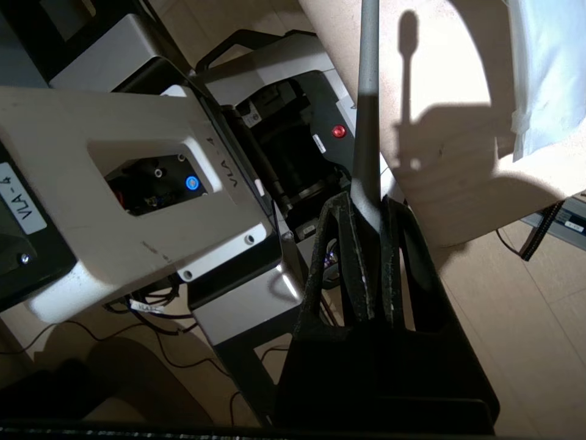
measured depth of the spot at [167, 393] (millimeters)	1565
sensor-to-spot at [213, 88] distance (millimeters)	881
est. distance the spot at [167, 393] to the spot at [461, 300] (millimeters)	1161
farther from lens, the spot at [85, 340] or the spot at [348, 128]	spot at [85, 340]
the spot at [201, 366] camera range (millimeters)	1470
